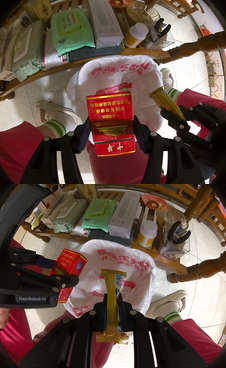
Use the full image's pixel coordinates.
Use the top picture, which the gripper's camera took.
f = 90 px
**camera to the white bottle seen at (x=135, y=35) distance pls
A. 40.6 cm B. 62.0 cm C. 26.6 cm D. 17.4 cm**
D.

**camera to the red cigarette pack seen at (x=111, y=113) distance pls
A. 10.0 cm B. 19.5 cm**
A.

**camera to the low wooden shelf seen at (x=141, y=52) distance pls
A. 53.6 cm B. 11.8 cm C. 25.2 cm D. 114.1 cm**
C.

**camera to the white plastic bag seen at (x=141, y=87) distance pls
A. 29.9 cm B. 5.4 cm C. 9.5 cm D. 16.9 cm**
A.

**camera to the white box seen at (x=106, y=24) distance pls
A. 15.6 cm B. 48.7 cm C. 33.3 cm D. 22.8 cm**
A.

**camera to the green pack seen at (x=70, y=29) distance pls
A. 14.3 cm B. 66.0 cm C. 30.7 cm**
A.

